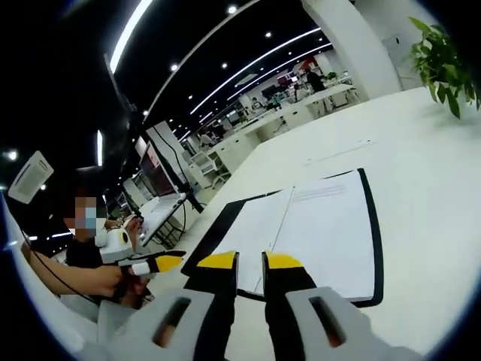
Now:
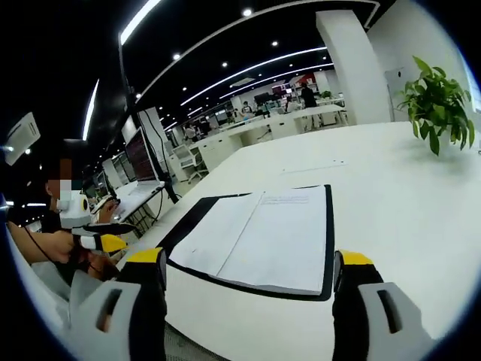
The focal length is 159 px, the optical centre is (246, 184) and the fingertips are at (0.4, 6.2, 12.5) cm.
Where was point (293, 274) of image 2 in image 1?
[341, 279]
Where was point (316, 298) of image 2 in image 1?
[368, 304]
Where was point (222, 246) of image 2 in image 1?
[256, 255]
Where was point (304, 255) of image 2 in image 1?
[351, 254]
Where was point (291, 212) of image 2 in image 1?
[328, 205]
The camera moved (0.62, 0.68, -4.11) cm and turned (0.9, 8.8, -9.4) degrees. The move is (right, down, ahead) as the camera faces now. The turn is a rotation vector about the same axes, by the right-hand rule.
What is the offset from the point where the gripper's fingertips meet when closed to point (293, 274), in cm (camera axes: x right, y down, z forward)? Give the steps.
Match in image 1: (341, 279)
Lens distortion: too large to triangulate
Depth ≈ 21.4 cm
Right of the camera ≈ 7.4 cm
Down from the camera ≈ 14.1 cm
Offset = (right, down, depth) − fingertips = (7.4, 14.1, 21.4) − (0.4, 6.2, 12.5) = (7.0, 7.9, 8.9) cm
If I closed now, would that point be between the fingertips? no
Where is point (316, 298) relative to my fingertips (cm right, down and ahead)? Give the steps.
Match in image 1: (368, 304)
Lens distortion: too large to triangulate
Depth ≈ 16.9 cm
Right of the camera ≈ 10.1 cm
Down from the camera ≈ 16.5 cm
Offset = (right, down, depth) − fingertips = (10.1, 16.5, 16.9) − (0.4, 6.2, 12.5) = (9.7, 10.3, 4.4) cm
If I closed now, would that point be between the fingertips? no
